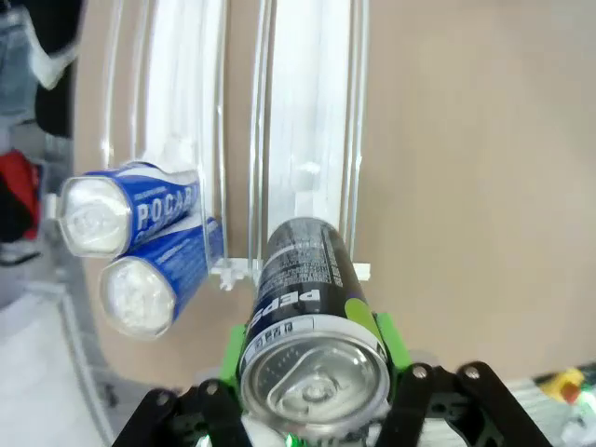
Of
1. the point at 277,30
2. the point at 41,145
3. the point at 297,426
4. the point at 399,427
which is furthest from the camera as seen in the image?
the point at 41,145

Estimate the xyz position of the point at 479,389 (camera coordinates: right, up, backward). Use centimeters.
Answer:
(5.4, -4.6, -8.8)

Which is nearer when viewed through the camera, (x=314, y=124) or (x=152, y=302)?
(x=152, y=302)

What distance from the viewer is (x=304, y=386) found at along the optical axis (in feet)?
0.359

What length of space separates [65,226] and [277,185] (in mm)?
179

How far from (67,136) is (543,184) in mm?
1074

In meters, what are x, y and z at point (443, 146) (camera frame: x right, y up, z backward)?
(0.131, 0.089, -0.291)

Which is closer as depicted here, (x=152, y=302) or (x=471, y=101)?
(x=152, y=302)

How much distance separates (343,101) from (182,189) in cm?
15.4

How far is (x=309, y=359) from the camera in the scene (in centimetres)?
10.7

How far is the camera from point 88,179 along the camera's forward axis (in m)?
0.158

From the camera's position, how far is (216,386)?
0.333 ft

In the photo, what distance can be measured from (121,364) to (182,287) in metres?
0.258

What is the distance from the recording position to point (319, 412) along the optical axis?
112mm

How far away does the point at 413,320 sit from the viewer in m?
0.340

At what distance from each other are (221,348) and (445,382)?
11.64 inches

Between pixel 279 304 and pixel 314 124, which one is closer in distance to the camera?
pixel 279 304

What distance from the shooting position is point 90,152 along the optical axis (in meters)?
0.288

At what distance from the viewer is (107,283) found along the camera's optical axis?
176mm

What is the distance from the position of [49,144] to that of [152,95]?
4.404 feet

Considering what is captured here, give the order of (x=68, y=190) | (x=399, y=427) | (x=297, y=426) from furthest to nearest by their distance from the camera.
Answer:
(x=68, y=190), (x=297, y=426), (x=399, y=427)

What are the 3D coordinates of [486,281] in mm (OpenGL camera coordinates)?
(198, -44, -329)

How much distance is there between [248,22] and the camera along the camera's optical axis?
255 millimetres
